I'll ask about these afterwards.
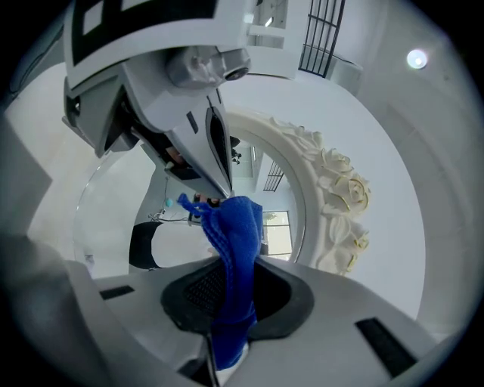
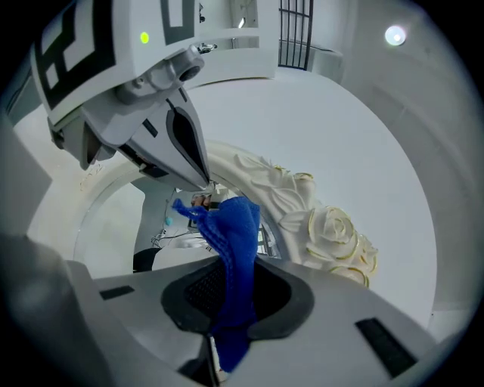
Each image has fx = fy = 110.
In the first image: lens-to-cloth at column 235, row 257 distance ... 80 millimetres
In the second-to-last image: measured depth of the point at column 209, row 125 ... 69 millimetres
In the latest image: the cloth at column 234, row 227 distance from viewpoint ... 90 millimetres
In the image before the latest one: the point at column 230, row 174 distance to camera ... 126 millimetres
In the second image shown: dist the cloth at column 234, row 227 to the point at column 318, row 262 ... 81 millimetres
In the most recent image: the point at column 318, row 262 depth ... 80 millimetres
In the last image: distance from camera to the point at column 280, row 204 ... 116 millimetres
